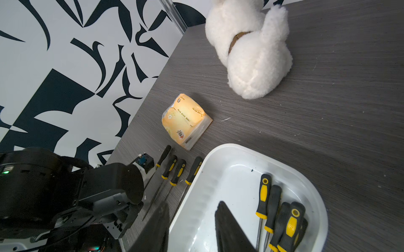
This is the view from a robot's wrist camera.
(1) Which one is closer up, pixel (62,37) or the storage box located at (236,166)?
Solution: the storage box located at (236,166)
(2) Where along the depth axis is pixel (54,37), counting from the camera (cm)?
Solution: 45.2 cm
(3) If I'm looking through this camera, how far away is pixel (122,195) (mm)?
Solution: 176 mm
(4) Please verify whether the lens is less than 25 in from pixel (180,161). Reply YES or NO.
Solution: YES
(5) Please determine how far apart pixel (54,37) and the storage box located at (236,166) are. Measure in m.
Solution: 0.650 m
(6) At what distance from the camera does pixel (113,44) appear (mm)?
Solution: 556 mm
